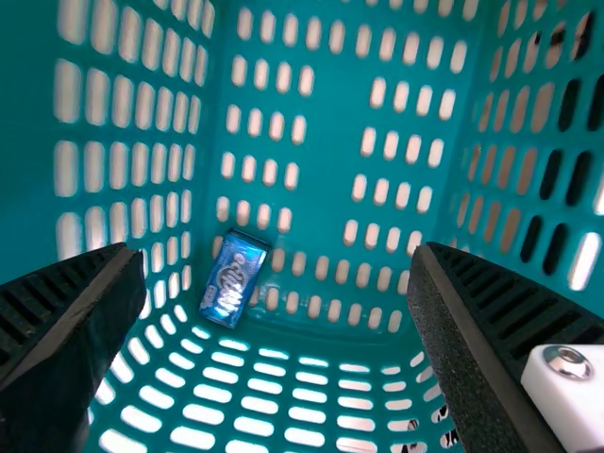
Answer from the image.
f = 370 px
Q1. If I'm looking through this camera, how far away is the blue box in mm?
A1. 303 millimetres, roughly.

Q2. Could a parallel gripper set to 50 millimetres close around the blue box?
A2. yes

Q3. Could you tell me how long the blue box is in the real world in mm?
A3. Around 80 millimetres, longest side.

